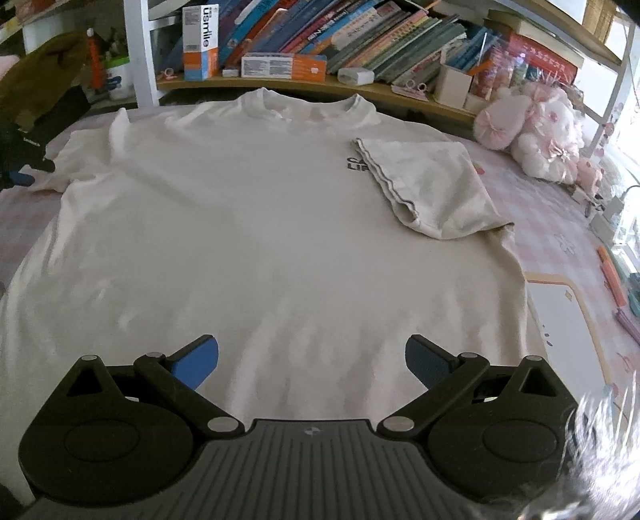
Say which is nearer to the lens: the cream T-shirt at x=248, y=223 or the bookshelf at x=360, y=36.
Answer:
cream T-shirt
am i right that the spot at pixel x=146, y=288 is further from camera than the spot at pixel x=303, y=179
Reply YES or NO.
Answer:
NO.
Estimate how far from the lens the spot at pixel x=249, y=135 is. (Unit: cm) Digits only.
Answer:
35.6
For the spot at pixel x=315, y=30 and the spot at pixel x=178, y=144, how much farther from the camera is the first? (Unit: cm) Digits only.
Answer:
5.6
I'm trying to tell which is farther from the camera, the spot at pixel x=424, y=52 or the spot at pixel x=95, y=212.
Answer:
spot at pixel x=424, y=52
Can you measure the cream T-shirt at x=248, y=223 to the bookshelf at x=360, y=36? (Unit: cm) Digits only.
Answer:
43.3
